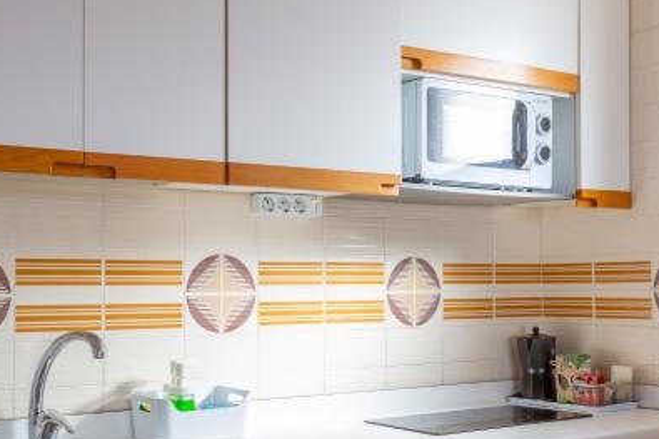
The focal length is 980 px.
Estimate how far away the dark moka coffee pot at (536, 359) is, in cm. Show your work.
Opposite edges: (536, 326), (536, 399)
True span ≈ 25.3 cm
Span in pixels = 399 − 326 = 73 px
Depth = focal length × true span ÷ span in pixels = 980 × 25.3 ÷ 73 = 339.6 cm
